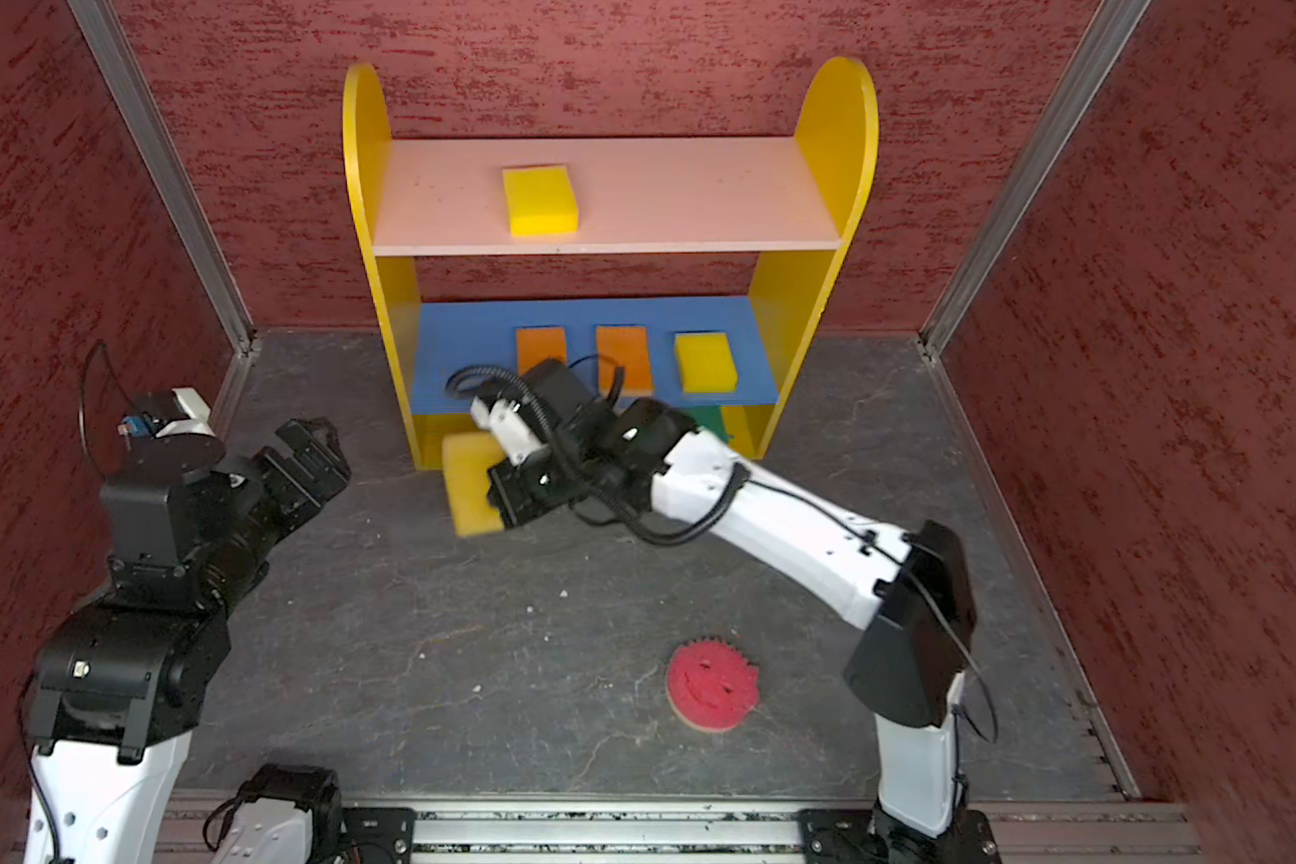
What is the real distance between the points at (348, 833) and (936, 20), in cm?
113.7
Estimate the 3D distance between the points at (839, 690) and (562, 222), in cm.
64.0
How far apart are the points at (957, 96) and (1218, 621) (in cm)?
67.7
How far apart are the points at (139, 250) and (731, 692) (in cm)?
93.7
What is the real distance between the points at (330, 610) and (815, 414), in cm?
76.4
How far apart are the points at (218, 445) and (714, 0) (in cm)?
75.1
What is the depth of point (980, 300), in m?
1.166
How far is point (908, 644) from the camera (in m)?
0.471
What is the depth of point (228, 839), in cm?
59.3
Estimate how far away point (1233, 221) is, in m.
0.729
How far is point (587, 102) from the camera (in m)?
0.946
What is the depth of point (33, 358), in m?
0.776
